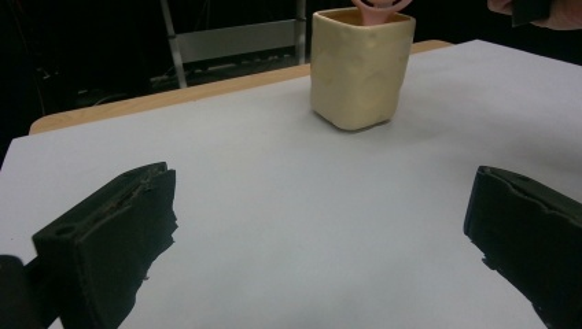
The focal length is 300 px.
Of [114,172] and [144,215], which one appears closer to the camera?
[144,215]

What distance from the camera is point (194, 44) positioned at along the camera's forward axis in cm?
157.8

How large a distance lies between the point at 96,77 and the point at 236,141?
66.29 inches

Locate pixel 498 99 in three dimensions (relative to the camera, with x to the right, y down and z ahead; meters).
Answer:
(0.281, -0.089, 0.399)

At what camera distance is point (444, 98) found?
402 mm

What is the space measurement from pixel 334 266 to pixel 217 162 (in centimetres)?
15.2

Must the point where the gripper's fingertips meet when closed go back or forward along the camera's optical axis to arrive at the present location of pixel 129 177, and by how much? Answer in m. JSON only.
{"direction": "back", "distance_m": 0.036}

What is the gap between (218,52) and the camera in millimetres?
1667

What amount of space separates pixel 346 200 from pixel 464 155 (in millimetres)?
144

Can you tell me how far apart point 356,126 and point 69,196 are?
278 millimetres

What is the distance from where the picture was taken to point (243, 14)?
6.097ft

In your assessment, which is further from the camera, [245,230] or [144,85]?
[144,85]

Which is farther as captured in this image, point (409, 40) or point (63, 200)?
point (409, 40)

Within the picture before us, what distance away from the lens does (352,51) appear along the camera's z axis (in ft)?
0.899

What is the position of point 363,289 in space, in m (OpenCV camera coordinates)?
(0.045, 0.078, 0.185)

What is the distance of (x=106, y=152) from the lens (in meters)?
0.301

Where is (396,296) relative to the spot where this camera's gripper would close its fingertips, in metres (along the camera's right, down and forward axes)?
(0.055, 0.073, 0.068)

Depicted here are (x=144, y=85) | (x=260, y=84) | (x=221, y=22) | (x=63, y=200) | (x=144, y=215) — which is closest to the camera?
(x=144, y=215)

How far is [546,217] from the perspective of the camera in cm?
6.4

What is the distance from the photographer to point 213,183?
0.868 feet

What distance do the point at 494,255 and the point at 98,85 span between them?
1.976 m

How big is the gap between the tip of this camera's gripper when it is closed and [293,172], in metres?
0.164

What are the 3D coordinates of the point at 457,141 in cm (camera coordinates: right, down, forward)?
(17.8, -2.5, 31.7)

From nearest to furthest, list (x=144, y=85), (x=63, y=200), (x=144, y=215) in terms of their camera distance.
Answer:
(x=144, y=215)
(x=63, y=200)
(x=144, y=85)

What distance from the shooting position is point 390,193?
25.4cm

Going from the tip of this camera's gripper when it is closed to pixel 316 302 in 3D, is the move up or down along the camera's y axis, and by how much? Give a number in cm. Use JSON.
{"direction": "down", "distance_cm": 7.5}

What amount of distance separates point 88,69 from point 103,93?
0.144m
